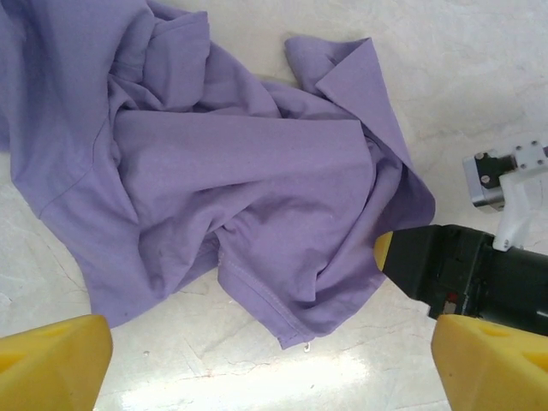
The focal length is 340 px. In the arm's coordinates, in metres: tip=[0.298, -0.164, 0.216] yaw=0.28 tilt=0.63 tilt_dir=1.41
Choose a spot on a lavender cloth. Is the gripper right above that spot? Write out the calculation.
Lavender cloth: at (169, 164)
Where the gripper would land: (203, 274)
Gap right in the picture ≈ -0.027 m
Gap up in the picture ≈ 0.081 m
Picture right, in the arm's axes = (cos(yaw), sin(yaw)) = (cos(0.28), sin(0.28)) = (0.961, 0.276)
Picture up, in the arm's axes = (-sin(yaw), cos(yaw)) = (-0.276, 0.961)
Move = gap right × picture right + gap up × picture up = -0.027 × (0.961, 0.276) + 0.081 × (-0.276, 0.961) = (-0.048, 0.070) m
Target = tip + move = (0.298, -0.164) + (-0.048, 0.070) = (0.250, -0.094) m
Distance to move = √((-0.048)² + 0.070²) = 0.085 m
Lined up (within 0.02 m)? 0.085 ≥ 0.02, so no
